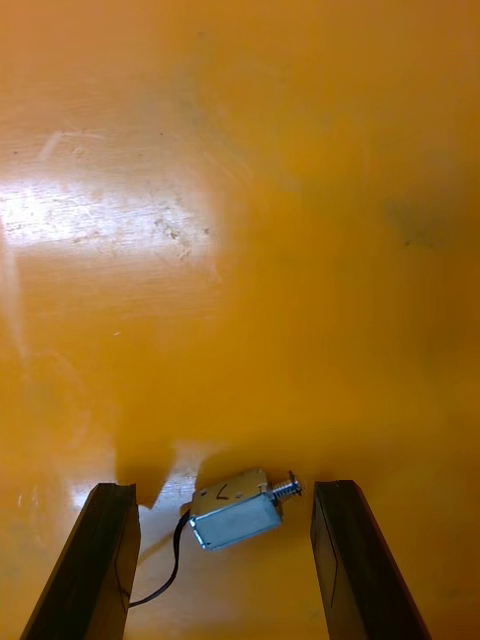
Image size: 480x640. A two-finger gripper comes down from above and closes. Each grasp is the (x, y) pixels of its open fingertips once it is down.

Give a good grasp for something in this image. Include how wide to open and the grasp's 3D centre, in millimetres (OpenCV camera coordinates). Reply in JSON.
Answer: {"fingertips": [[233, 435], [288, 538]], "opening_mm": 34, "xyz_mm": [8, 47, 102]}

